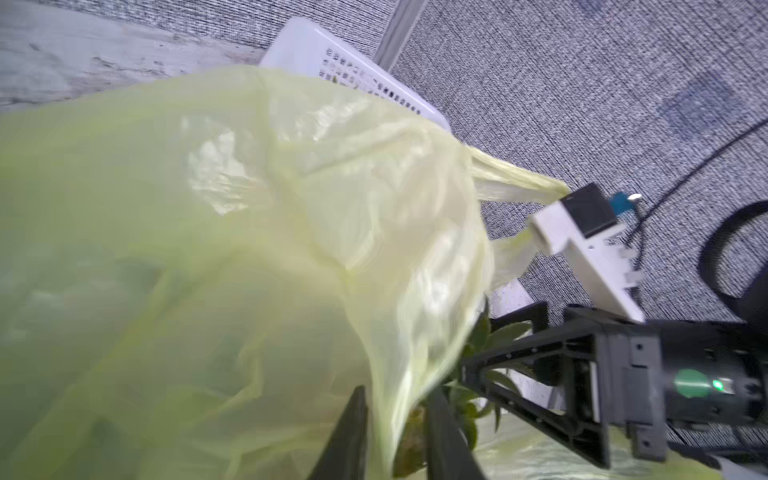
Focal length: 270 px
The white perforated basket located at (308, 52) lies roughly 0.431 m from the fingertips.
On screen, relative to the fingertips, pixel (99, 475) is lower.
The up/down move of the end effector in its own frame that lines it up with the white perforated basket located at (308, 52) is 0.143 m up.
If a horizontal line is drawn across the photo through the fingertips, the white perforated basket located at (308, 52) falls above it.
